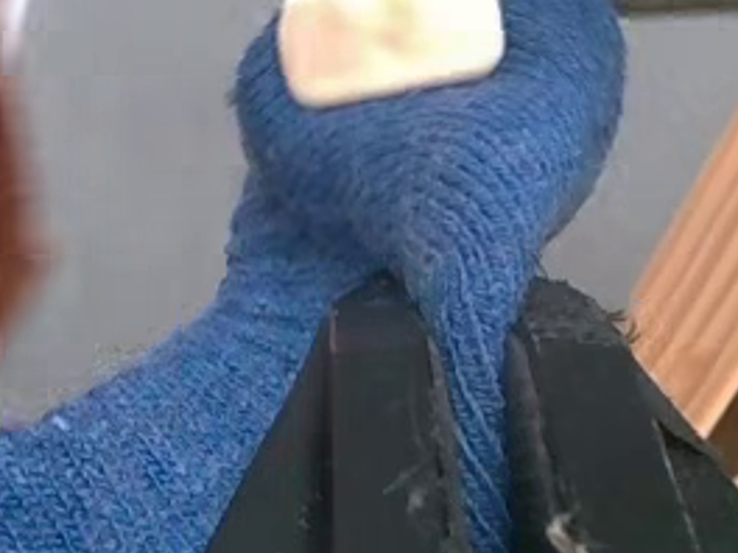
1. Any blue sock in view?
yep
